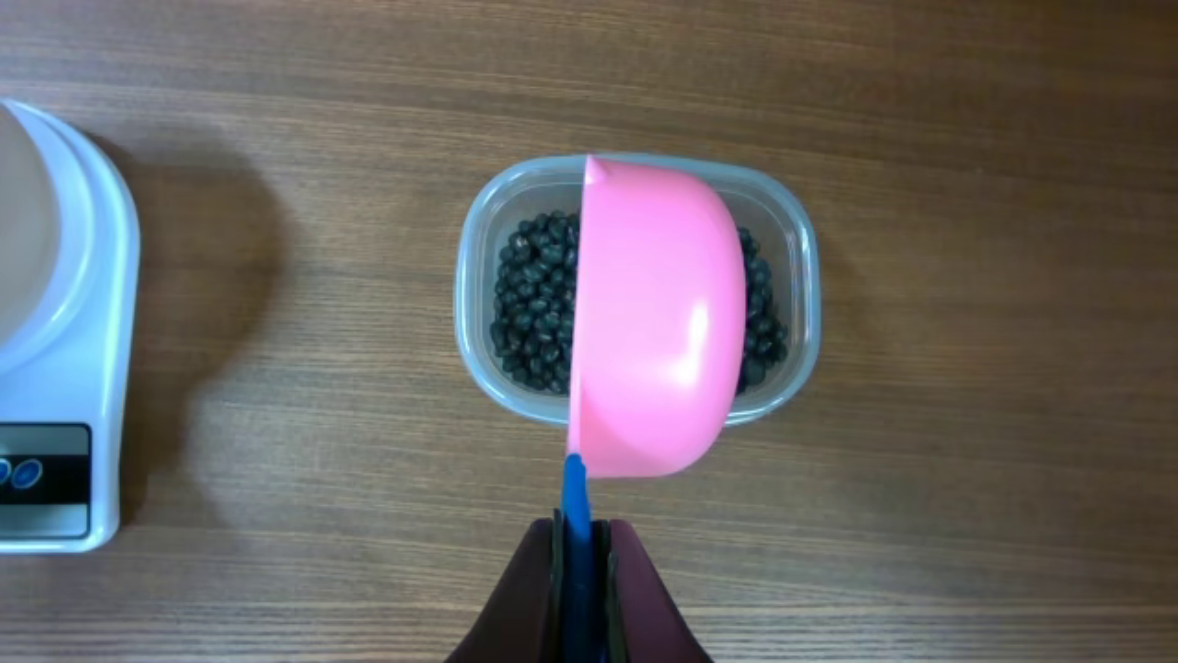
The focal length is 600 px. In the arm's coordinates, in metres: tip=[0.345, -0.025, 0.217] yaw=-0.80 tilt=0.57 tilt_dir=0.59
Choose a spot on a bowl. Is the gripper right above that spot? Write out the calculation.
Bowl: pixel (534, 186)
Where the gripper would land: (533, 451)
Gap right in the image: about -0.004 m
Gap up in the image: about 0.121 m
Image right, in the arm's axes = (cos(yaw), sin(yaw)) = (cos(-0.80), sin(-0.80)) = (0.697, -0.717)
Image up, in the arm's axes = (-sin(yaw), cos(yaw)) = (0.717, 0.697)
Move = gap right * image right + gap up * image up = -0.004 * (0.697, -0.717) + 0.121 * (0.717, 0.697) = (0.084, 0.087) m
Target = tip + move = (0.345, -0.025) + (0.084, 0.087) = (0.429, 0.062) m
Length of the move = sqrt(0.084^2 + 0.087^2) = 0.121 m
Lined up (within 0.02 m)? 0.121 >= 0.02, so no
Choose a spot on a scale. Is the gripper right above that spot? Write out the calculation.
Scale: pixel (67, 334)
Where the gripper would land: (533, 451)
Gap right in the image: about -0.226 m
Gap up in the image: about 0.055 m
Image right, in the arm's axes = (cos(yaw), sin(yaw)) = (cos(-0.80), sin(-0.80)) = (0.697, -0.717)
Image up, in the arm's axes = (-sin(yaw), cos(yaw)) = (0.717, 0.697)
Move = gap right * image right + gap up * image up = -0.226 * (0.697, -0.717) + 0.055 * (0.717, 0.697) = (-0.118, 0.200) m
Target = tip + move = (0.345, -0.025) + (-0.118, 0.200) = (0.227, 0.175) m
Length of the move = sqrt((-0.118)^2 + 0.200^2) = 0.232 m
Lined up (within 0.02 m)? 0.232 >= 0.02, so no
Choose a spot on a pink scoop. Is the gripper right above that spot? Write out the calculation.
Pink scoop: pixel (659, 273)
Where the gripper would land: (533, 451)
Gap right in the image: about 0.013 m
Gap up in the image: about 0.045 m
Image right, in the arm's axes = (cos(yaw), sin(yaw)) = (cos(-0.80), sin(-0.80)) = (0.697, -0.717)
Image up, in the arm's axes = (-sin(yaw), cos(yaw)) = (0.717, 0.697)
Move = gap right * image right + gap up * image up = 0.013 * (0.697, -0.717) + 0.045 * (0.717, 0.697) = (0.041, 0.022) m
Target = tip + move = (0.345, -0.025) + (0.041, 0.022) = (0.386, -0.003) m
Length of the move = sqrt(0.041^2 + 0.022^2) = 0.047 m
Lined up (within 0.02 m)? 0.047 >= 0.02, so no
